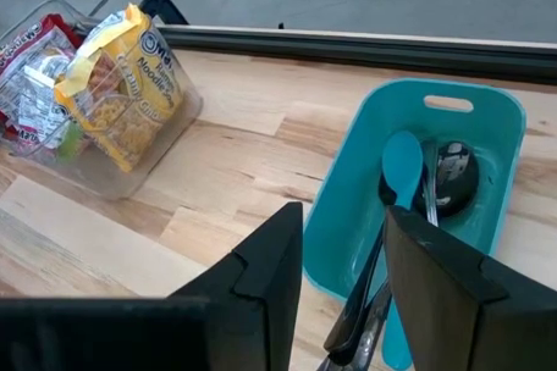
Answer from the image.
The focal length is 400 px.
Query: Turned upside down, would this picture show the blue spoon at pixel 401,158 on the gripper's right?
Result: no
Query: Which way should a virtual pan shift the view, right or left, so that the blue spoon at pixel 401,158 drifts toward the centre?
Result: right
